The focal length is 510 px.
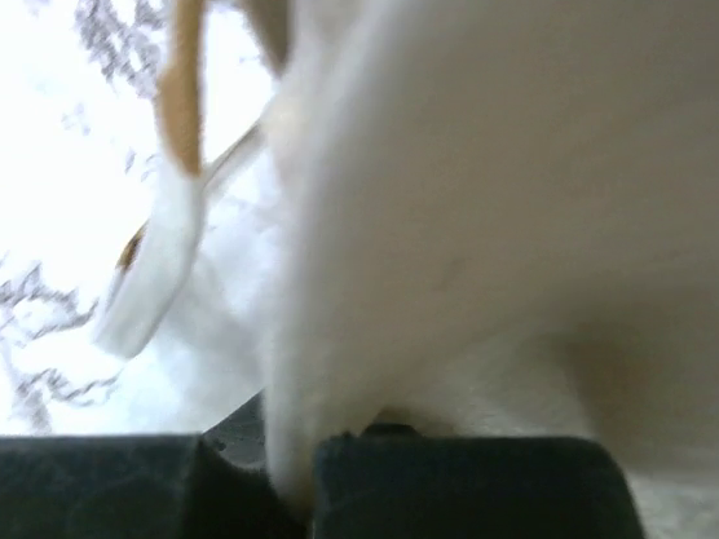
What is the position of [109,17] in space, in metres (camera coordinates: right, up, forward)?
(-0.098, 0.099, 0.197)

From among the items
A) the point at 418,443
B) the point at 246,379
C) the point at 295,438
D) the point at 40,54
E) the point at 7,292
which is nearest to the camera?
the point at 418,443

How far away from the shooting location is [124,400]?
6.25 inches

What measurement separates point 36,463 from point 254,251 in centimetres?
13.5

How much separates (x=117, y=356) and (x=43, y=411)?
3.2 centimetres

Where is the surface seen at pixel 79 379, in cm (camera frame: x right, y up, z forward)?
(-9.2, -3.6, 16.3)

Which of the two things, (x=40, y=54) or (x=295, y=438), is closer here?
(x=295, y=438)

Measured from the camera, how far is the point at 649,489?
0.427 ft

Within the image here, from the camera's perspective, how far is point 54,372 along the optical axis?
0.17 metres

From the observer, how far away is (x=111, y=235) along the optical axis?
0.17 meters

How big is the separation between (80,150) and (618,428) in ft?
0.65

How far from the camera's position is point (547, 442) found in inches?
1.27

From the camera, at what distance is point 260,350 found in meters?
0.16

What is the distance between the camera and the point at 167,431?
0.15 metres

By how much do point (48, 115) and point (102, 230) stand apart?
5.6cm

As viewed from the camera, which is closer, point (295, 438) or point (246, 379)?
point (295, 438)

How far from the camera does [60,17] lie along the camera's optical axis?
0.660 feet

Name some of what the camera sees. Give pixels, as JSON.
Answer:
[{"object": "cream ruffle", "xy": [472, 203]}]
